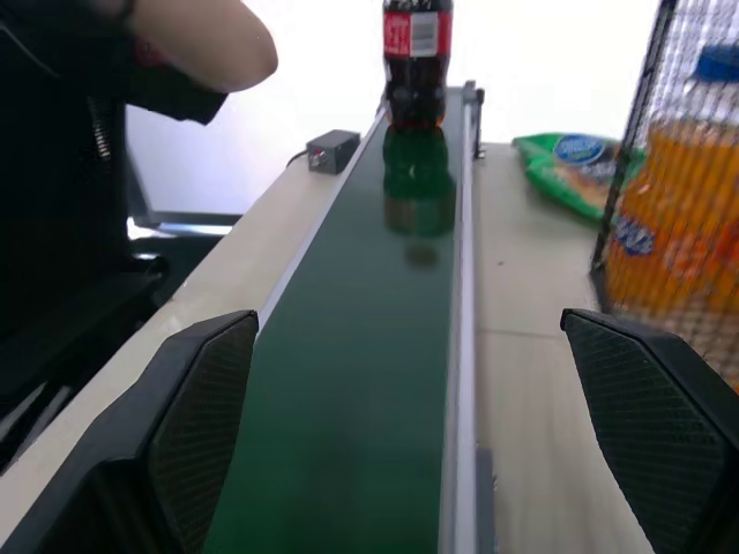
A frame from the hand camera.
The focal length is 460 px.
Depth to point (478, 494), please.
Roughly 13.2 centimeters.

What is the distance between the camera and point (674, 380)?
Roughly 6.7 centimeters.

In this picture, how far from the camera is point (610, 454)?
Roughly 8.4 centimeters.

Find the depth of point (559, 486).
Roughly 20.8 centimeters.

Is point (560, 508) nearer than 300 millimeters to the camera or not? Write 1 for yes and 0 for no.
1

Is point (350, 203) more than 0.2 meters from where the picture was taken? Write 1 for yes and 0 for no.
1

